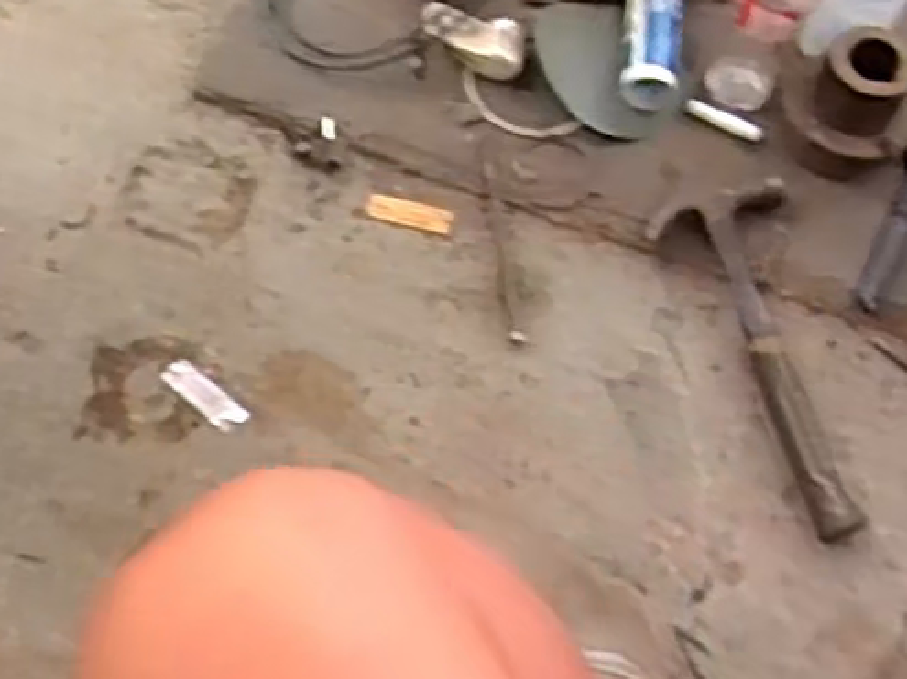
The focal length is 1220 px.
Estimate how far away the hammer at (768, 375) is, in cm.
104.5
